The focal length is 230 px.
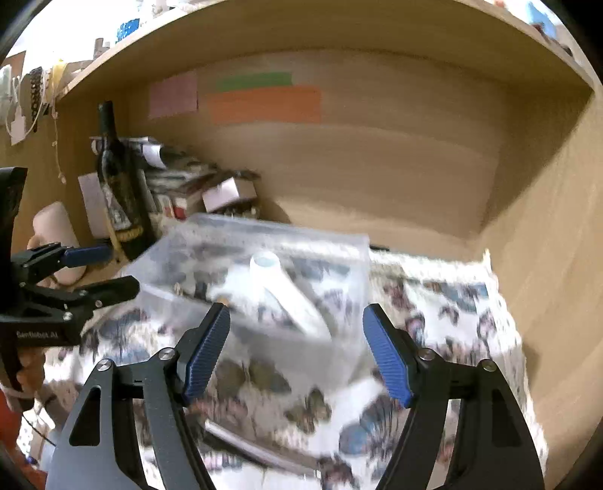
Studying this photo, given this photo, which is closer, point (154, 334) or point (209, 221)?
point (154, 334)

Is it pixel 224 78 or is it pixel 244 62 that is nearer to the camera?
pixel 244 62

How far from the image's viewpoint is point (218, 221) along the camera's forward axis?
0.331m

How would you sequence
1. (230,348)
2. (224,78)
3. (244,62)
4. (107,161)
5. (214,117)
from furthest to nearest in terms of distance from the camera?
(214,117)
(224,78)
(244,62)
(107,161)
(230,348)

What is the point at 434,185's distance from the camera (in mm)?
325

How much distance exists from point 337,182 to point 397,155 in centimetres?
11.2

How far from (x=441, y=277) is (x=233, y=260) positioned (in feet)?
1.083

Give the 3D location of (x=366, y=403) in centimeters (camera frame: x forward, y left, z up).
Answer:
(17.6, -6.6, -14.3)

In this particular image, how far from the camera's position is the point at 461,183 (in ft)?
1.000

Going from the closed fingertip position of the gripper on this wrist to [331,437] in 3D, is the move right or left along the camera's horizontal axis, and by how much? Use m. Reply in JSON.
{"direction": "right", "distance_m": 0.030}

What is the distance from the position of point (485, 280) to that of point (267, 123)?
44.1cm

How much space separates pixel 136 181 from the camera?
315 mm

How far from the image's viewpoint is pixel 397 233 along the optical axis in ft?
1.286

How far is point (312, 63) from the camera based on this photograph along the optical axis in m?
0.275

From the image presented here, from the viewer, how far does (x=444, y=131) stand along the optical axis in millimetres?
273

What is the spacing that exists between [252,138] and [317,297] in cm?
29.1

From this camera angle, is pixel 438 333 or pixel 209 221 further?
pixel 209 221

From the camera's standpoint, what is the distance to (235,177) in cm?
36.9

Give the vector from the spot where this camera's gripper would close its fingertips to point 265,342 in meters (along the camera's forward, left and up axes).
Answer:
(0.107, 0.034, -0.064)

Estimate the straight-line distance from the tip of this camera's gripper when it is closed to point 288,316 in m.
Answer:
0.144

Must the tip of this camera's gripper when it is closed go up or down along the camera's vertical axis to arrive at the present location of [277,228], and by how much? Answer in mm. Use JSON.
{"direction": "up", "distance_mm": 65}

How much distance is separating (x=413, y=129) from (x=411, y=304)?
260 millimetres

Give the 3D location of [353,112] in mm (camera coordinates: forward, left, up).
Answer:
(306, -90, 212)

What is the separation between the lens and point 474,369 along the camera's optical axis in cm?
6.1

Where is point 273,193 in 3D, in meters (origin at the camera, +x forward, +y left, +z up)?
(0.422, 0.040, 0.105)

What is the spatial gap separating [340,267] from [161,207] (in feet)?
1.072

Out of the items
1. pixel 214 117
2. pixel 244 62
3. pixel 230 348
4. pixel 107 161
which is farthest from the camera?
pixel 214 117
